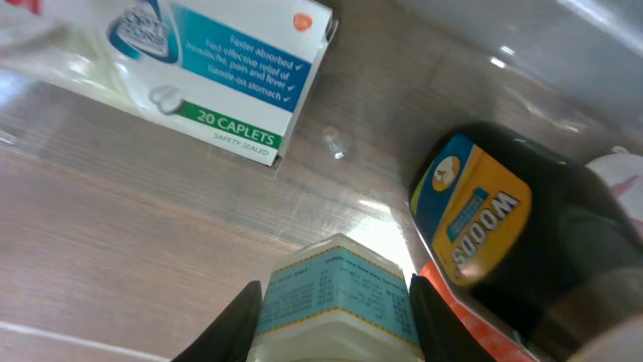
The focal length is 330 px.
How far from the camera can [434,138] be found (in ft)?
0.465

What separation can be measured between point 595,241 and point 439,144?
76 mm

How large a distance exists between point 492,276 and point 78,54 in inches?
4.85

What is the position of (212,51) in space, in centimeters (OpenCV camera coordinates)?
(-2.8, -3.4, 8.5)

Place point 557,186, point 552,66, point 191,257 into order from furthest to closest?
point 191,257, point 552,66, point 557,186

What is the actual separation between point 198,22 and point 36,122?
96 millimetres

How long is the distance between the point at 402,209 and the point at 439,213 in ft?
0.152

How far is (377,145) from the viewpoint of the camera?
142 millimetres

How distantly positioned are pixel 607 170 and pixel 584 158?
0.049 ft

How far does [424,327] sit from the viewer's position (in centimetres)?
7.2

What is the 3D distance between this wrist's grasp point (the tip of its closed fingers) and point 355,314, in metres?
0.029

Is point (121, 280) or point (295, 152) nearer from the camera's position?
point (295, 152)

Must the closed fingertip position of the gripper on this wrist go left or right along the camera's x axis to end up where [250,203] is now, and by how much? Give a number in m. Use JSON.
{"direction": "left", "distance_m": 0.031}

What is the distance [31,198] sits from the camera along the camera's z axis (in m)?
0.144

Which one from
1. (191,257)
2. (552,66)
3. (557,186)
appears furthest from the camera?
(191,257)

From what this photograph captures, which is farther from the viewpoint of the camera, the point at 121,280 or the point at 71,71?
the point at 121,280

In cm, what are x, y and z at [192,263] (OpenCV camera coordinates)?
(-6.4, 4.3, 16.5)

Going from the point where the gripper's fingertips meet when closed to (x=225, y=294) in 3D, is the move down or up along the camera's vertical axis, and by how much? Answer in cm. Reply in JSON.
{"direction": "down", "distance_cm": 2.7}

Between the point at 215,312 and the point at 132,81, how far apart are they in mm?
136

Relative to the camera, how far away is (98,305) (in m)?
0.173

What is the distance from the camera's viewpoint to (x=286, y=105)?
0.092 meters

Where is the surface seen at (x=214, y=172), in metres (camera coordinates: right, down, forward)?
(-0.046, -0.003, 0.143)

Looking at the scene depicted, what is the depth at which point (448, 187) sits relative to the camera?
112mm

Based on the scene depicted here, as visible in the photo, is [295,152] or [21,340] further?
[21,340]

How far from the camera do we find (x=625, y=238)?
0.071m

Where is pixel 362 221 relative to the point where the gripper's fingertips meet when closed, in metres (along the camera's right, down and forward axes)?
(0.021, -0.015, 0.064)

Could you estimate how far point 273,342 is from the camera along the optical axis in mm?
68
